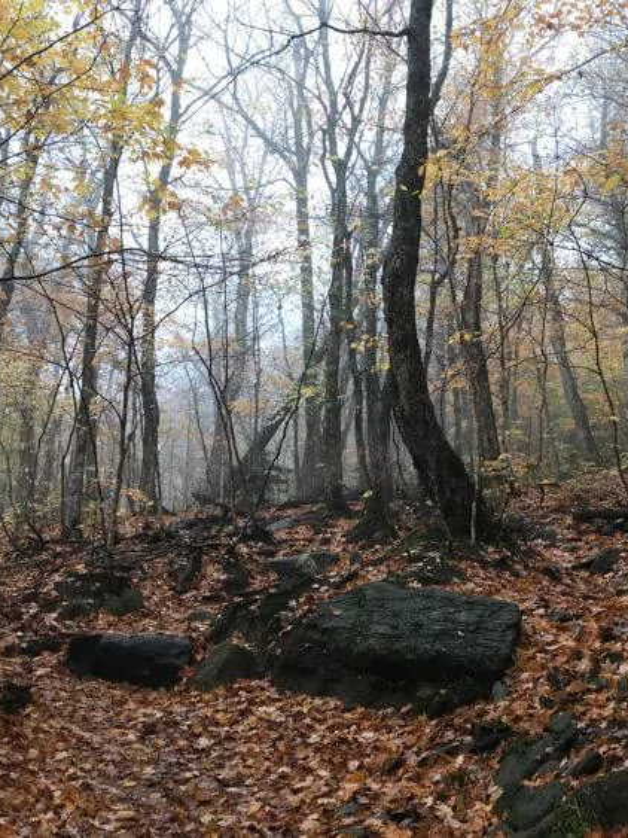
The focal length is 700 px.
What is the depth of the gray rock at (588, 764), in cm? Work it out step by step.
Edge pixels: (572, 777), (601, 753)
Physical span ~ 22.9 cm
Span in pixels = sqrt((601 - 572)**2 + (777 - 753)**2) = 38 px
Distance = focal length * physical span / span in pixels = 700 * 22.9 / 38 = 421.8 cm
